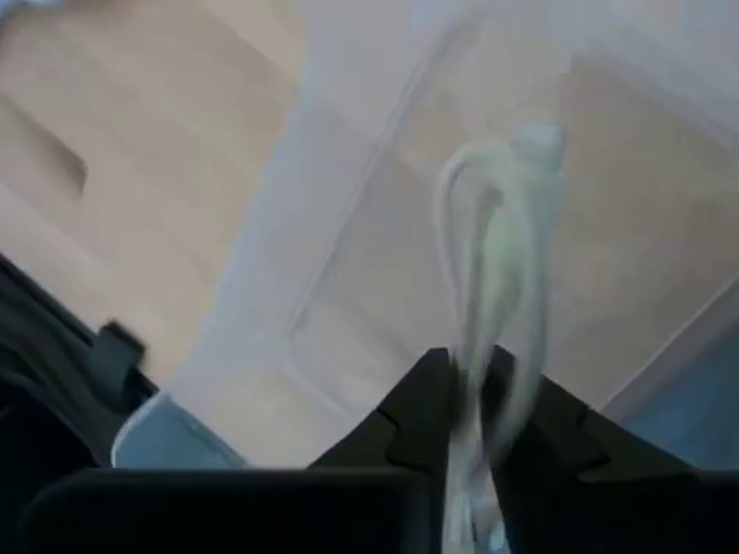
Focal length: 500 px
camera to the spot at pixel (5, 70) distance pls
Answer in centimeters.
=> The camera is 24.6 centimeters from the spot at pixel (5, 70).
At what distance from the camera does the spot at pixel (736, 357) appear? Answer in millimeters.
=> 151 millimeters.
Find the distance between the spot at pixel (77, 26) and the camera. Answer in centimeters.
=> 21.9 centimeters or so.
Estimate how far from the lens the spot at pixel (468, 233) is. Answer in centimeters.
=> Roughly 17.4 centimeters from the viewpoint.
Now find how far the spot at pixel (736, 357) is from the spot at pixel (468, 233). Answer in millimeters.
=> I get 97 millimeters.
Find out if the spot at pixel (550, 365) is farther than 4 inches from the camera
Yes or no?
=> yes
